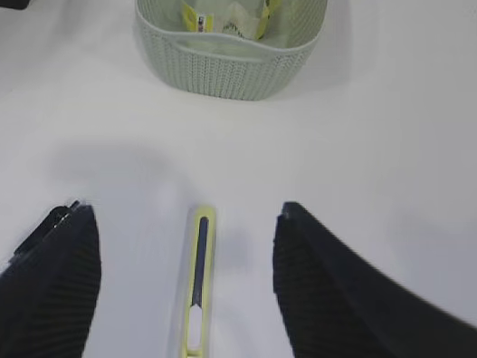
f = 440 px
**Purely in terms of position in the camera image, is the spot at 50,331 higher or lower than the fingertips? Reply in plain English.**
The spot at 50,331 is lower in the camera image.

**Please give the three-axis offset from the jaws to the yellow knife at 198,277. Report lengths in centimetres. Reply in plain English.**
Move 1.2 centimeters to the right, 15.9 centimeters down and 14.4 centimeters forward.

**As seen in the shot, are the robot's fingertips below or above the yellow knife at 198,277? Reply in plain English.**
In the shot, the robot's fingertips are above the yellow knife at 198,277.

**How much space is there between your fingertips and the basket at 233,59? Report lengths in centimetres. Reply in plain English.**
That's about 23.1 centimeters.

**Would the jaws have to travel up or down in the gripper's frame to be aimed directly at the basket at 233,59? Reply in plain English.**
In gripper coordinates, the vertical direction toward the basket at 233,59 is down.

